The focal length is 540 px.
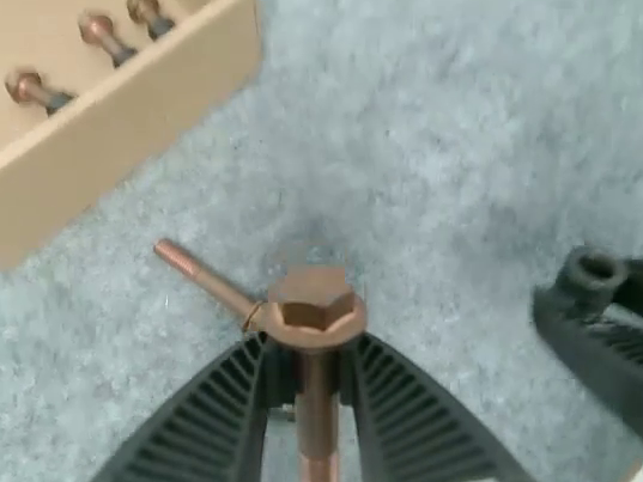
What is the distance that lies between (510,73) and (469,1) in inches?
2.42

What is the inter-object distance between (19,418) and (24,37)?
227mm

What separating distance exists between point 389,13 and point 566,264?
0.814ft

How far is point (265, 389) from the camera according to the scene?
0.378 ft

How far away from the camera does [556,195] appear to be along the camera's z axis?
322 millimetres

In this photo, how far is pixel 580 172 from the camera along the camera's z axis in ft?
1.079

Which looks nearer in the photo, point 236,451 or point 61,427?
point 236,451

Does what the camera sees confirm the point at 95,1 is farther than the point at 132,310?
Yes

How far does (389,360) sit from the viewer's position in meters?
0.113

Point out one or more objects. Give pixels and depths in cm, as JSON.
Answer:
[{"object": "cardboard box", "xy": [107, 124], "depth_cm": 26.7}, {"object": "copper bolt", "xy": [310, 306], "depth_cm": 11.1}]

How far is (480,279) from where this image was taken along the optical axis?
11.87 inches

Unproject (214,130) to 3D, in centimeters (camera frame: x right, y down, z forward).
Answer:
(-6.4, -6.6, 32.6)

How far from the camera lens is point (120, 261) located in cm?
29.5

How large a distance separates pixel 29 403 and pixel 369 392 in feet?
0.748

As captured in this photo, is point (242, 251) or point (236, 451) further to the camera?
point (242, 251)

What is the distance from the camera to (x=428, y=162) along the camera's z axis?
32.5 cm

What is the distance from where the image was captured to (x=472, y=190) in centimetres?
32.0

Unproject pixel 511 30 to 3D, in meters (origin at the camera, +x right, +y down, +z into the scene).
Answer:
(0.129, -0.142, 0.363)
